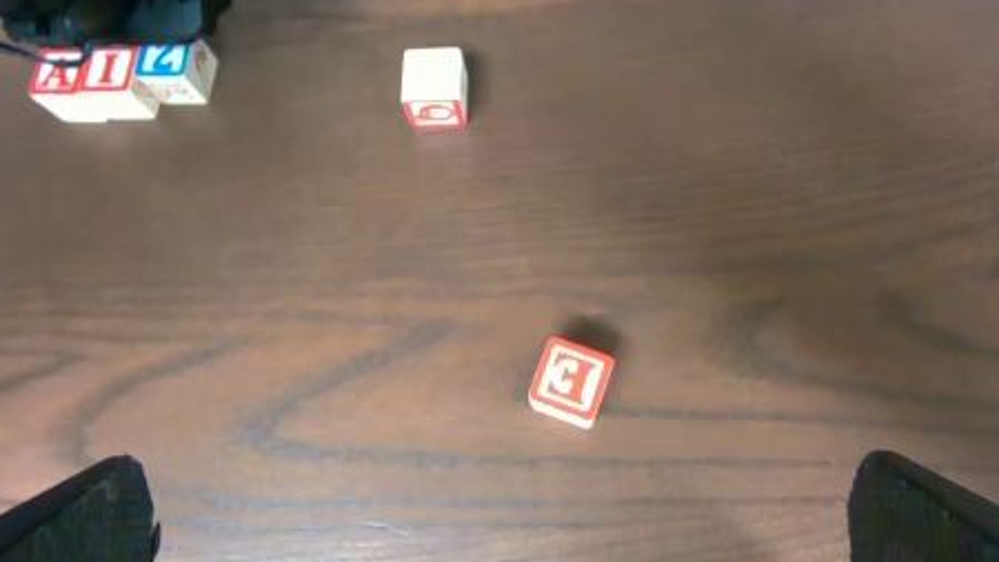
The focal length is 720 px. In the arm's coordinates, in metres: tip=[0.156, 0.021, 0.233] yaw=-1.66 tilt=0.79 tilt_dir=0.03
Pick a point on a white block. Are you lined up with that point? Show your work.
White block: at (174, 65)
Spot straight below the gripper: (552, 517)
Offset right in the image ≈ -0.196 m
Offset up in the image ≈ 0.223 m
Image right, in the arm's axes = (cos(yaw), sin(yaw)) = (cos(-1.66), sin(-1.66)) = (-0.089, -0.996)
Image up, in the arm's axes = (-sin(yaw), cos(yaw)) = (0.996, -0.089)
Move = offset right × image right + offset up × image up = -0.196 × (-0.089, -0.996) + 0.223 × (0.996, -0.089) = (0.240, 0.175) m
Goal = tip + move = (0.156, 0.021) + (0.240, 0.175) = (0.396, 0.196) m
Length of the move = √(0.240² + 0.175²) = 0.297 m
Lined up (within 0.02 m)? 0.297 ≥ 0.02, so no
